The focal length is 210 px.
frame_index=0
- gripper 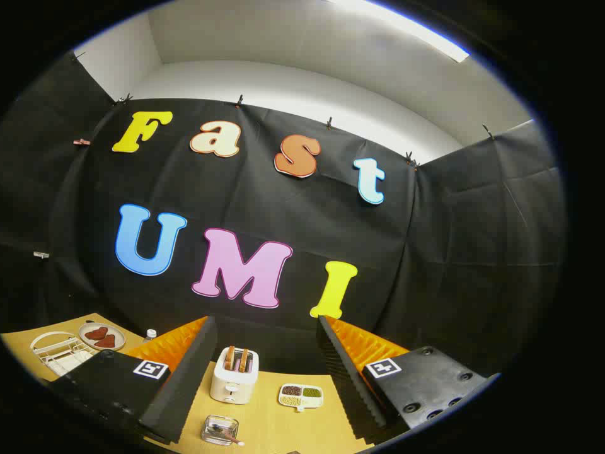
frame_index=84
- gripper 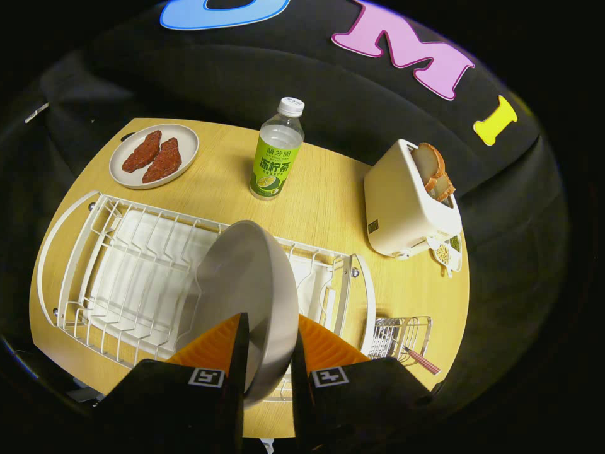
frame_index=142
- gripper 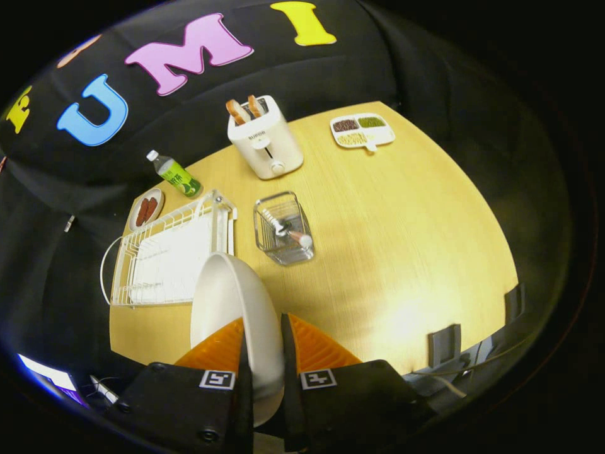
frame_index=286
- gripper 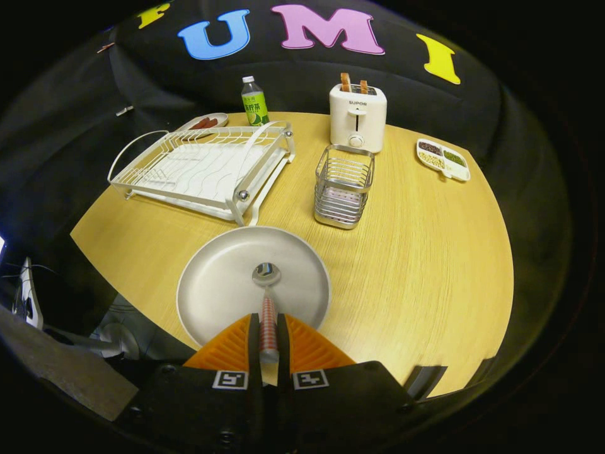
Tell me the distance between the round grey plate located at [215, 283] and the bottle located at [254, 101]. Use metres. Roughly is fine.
~0.50 m.

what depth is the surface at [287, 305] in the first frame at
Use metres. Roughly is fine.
~0.77 m.

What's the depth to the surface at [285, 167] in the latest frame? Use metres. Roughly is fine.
~0.41 m.

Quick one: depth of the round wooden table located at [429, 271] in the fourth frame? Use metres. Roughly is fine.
~0.25 m.

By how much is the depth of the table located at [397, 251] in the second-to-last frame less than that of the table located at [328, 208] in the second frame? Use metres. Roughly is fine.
0.09 m.

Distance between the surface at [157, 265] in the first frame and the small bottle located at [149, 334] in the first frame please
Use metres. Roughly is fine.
~0.36 m.

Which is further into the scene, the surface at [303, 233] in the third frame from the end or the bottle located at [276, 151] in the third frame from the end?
The surface at [303, 233] in the third frame from the end.

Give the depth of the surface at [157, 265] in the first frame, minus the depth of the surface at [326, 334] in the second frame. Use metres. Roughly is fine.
0.55 m.

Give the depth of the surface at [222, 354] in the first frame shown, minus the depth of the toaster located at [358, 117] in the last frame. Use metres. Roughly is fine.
0.12 m.

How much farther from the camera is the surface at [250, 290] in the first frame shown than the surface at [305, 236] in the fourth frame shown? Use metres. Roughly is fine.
0.45 m.

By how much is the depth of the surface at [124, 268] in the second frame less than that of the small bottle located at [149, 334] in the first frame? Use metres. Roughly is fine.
0.16 m.

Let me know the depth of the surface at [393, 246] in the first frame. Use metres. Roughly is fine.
~0.97 m.

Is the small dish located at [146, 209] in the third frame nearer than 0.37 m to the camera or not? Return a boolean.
False

